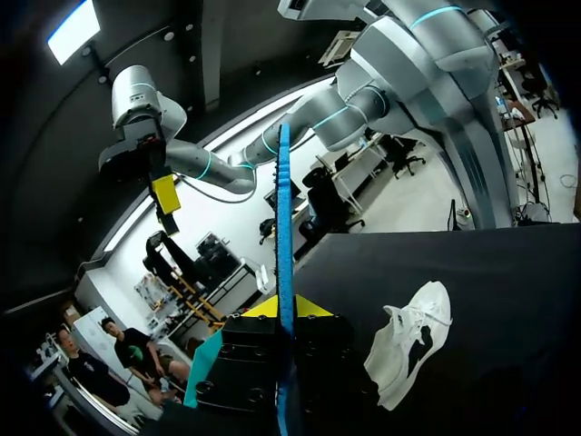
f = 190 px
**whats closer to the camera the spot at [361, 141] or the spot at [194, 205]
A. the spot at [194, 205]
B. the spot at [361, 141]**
A. the spot at [194, 205]

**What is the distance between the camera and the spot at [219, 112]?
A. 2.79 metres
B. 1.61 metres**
A. 2.79 metres

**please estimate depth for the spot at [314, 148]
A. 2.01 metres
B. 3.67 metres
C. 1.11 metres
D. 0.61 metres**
B. 3.67 metres

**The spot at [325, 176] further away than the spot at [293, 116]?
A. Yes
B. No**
A. Yes

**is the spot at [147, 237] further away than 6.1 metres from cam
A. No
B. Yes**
A. No

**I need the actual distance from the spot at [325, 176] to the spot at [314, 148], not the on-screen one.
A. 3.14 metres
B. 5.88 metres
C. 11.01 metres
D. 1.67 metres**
D. 1.67 metres

